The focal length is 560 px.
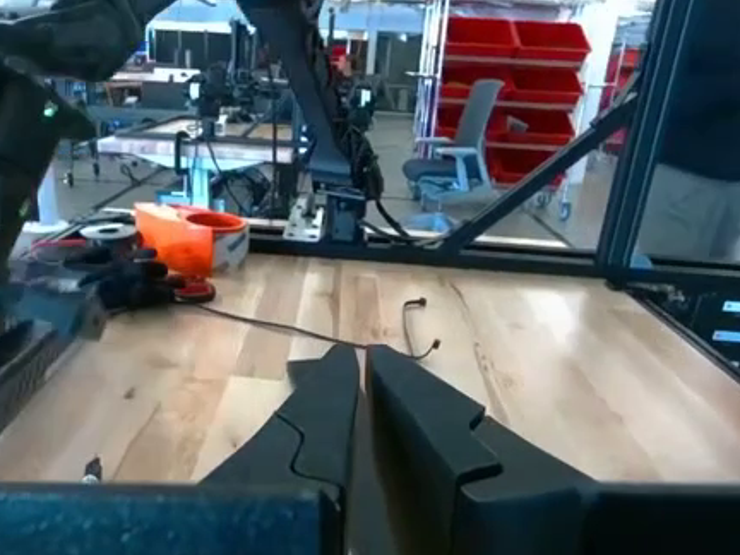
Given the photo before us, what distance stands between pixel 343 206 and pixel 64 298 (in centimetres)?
49.9

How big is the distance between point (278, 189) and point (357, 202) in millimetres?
1480

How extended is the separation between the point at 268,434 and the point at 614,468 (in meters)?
0.392

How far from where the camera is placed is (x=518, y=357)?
1.760ft

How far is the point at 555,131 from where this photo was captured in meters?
3.575

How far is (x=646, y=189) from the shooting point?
28.40 inches

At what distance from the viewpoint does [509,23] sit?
11.301 feet

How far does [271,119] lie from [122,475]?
239.0 cm

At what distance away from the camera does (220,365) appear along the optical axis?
46.5 cm

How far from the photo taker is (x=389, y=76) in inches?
149.00

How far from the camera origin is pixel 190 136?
83.60 inches

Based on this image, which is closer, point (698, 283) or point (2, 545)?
point (2, 545)

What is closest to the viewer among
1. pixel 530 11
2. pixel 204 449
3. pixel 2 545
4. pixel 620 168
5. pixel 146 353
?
pixel 2 545

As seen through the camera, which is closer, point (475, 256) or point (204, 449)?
point (204, 449)

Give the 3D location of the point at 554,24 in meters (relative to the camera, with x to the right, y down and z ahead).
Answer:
(1.098, -1.523, 3.448)

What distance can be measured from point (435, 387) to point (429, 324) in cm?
50.5

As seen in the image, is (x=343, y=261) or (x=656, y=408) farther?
(x=343, y=261)

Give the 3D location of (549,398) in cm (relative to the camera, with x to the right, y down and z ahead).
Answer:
(14.6, 9.9, 47.6)

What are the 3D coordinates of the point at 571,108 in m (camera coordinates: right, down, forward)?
(1.228, -1.042, 3.554)

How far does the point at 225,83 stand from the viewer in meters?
2.427

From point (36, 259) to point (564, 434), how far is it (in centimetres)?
55.1

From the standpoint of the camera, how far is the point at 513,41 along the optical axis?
11.301 feet

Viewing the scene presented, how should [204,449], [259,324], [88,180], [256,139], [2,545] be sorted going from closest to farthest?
[2,545] → [204,449] → [259,324] → [256,139] → [88,180]
